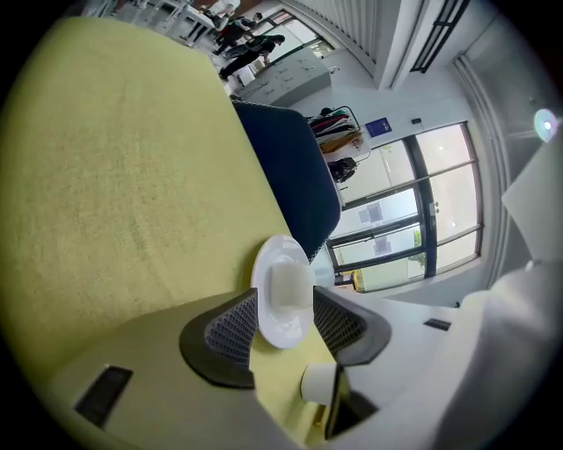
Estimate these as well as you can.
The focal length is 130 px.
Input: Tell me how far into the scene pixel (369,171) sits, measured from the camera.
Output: It's about 244.4 cm away.
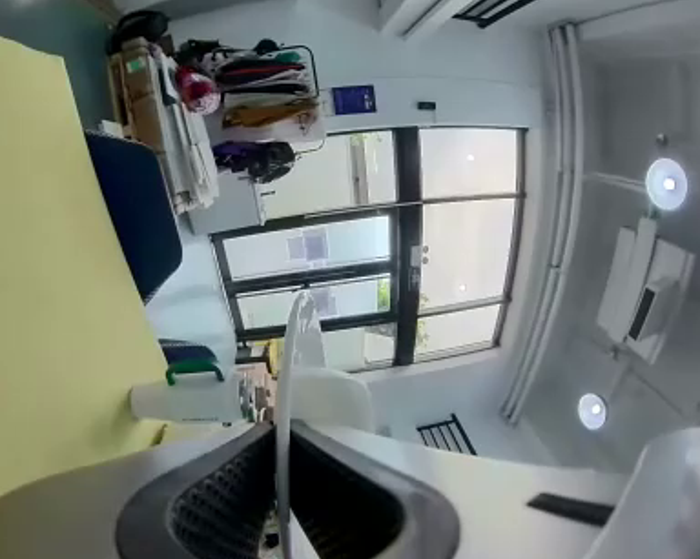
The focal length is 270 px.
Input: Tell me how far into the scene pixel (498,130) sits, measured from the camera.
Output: It's about 358.0 cm away.
